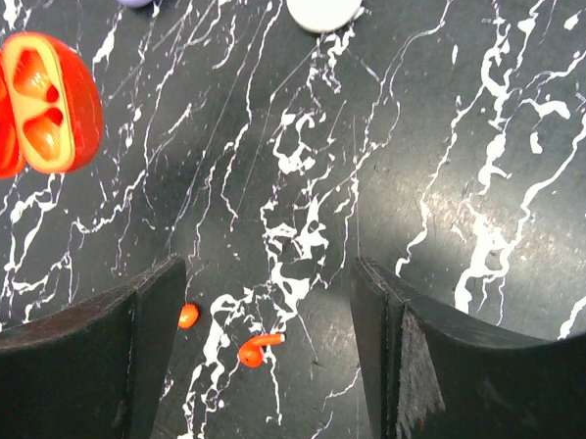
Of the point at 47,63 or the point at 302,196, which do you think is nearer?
the point at 47,63

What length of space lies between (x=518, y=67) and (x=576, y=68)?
1.09 inches

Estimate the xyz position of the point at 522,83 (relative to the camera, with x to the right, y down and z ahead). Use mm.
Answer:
(129, -76, 216)

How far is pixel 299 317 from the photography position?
0.248m

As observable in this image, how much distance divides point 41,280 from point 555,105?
39.0 centimetres

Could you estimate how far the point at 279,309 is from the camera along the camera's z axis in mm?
253

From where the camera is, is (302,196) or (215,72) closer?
(302,196)

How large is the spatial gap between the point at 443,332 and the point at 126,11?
342 millimetres

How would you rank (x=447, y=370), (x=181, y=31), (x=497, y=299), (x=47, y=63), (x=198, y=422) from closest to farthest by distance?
(x=447, y=370) < (x=47, y=63) < (x=497, y=299) < (x=198, y=422) < (x=181, y=31)

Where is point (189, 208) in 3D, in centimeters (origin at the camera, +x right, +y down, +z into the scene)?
(-7.5, -0.8, 27.8)

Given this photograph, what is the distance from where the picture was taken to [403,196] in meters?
0.233

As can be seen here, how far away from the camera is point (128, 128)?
0.982 feet

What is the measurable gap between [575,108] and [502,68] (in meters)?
0.044

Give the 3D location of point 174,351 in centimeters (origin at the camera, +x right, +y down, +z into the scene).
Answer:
(-8.5, 9.5, 27.6)

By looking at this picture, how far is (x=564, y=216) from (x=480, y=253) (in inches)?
1.82

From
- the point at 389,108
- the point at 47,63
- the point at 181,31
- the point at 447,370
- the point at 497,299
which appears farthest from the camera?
the point at 181,31

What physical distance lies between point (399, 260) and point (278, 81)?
14.2 centimetres

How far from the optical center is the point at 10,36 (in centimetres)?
34.7

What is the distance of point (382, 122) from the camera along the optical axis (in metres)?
0.239

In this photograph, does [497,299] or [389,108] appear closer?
[497,299]

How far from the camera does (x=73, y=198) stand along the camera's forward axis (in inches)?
12.33

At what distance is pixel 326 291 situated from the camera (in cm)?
24.4

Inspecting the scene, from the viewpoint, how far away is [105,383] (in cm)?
7.9
